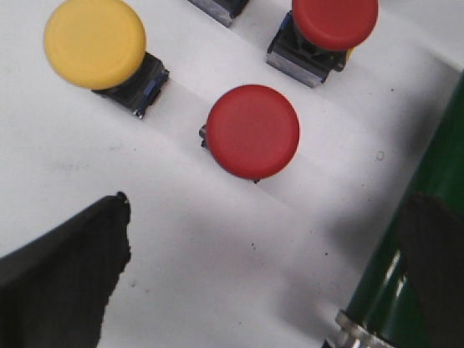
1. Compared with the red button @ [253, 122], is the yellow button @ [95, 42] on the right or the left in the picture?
left
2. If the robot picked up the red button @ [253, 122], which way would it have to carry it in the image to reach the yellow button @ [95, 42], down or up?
up
